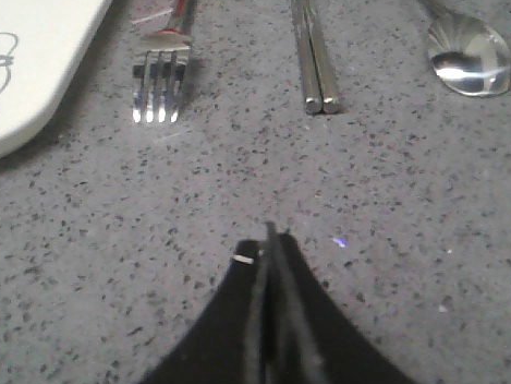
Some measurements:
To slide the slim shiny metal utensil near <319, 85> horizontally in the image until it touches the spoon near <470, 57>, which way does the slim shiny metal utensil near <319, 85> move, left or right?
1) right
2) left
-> 1)
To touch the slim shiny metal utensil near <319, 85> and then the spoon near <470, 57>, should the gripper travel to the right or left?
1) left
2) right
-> 2)
